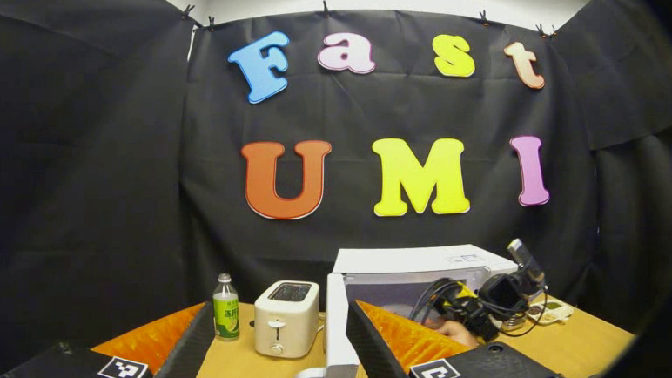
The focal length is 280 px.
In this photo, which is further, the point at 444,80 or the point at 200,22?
the point at 200,22

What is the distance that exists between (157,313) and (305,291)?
0.627 m

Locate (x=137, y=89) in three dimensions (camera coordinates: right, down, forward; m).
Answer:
(-0.673, -0.397, 0.722)

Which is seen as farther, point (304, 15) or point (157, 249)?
point (304, 15)

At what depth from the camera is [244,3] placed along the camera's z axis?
1442 millimetres

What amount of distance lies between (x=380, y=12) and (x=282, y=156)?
0.846m

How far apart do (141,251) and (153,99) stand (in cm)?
61.6

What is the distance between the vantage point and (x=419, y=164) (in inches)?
35.60

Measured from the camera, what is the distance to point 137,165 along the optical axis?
2.438 ft

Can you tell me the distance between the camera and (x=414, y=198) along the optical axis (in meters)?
0.890

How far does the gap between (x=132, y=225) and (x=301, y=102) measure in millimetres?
763

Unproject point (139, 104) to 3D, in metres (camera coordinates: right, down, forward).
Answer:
(-0.663, -0.335, 0.739)

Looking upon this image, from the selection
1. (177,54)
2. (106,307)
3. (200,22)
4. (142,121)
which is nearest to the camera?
(106,307)

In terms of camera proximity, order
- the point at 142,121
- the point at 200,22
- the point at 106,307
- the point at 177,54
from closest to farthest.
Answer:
the point at 106,307, the point at 142,121, the point at 177,54, the point at 200,22

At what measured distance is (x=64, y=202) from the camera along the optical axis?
50.2 cm

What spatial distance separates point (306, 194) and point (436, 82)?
67.9 centimetres

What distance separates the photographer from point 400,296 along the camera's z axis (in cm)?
51.8

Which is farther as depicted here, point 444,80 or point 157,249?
point 444,80

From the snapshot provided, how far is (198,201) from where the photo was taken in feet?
3.017

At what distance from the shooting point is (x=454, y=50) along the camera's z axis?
95.7 centimetres

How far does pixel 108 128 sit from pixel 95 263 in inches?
19.25

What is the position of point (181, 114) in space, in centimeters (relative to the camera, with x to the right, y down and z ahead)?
(-59.2, -33.2, 92.4)

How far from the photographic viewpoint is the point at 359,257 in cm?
68.2
